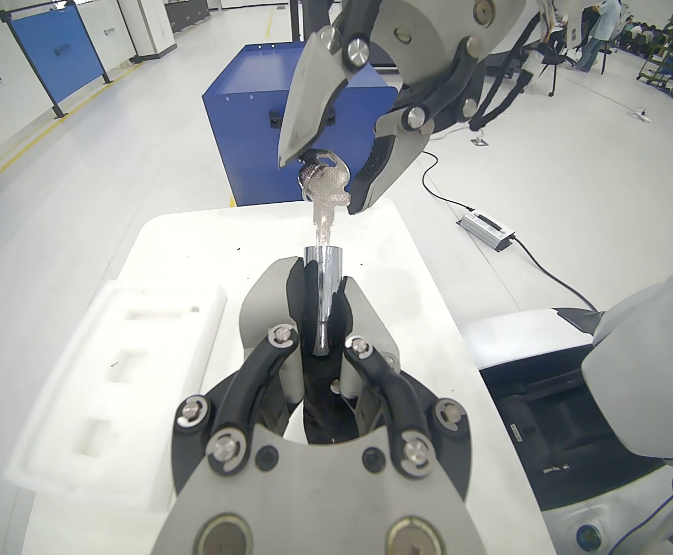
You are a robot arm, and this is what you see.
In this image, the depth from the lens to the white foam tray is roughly 28.7 cm.
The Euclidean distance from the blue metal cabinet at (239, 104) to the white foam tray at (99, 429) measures 60.3 cm.
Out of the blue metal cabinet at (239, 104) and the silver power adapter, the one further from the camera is the silver power adapter.
